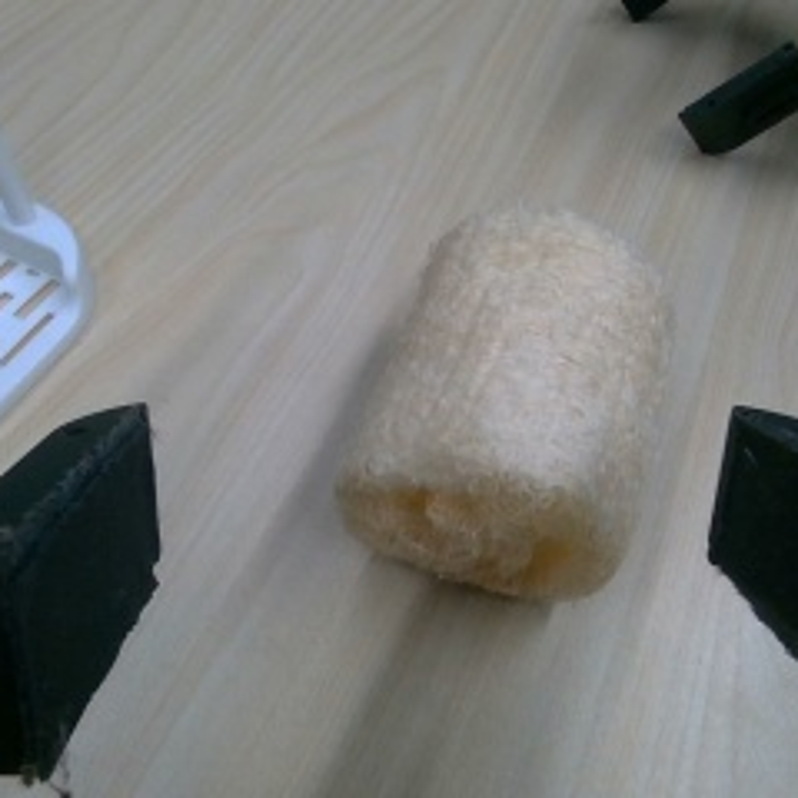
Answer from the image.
Please work out how wide the loofah sponge is. -> Roughly 5.6 centimetres
Estimate how far from the lens the loofah sponge is. -> Roughly 12.6 centimetres
How long is the loofah sponge, measured along its longest visible side? -> Roughly 8.5 centimetres
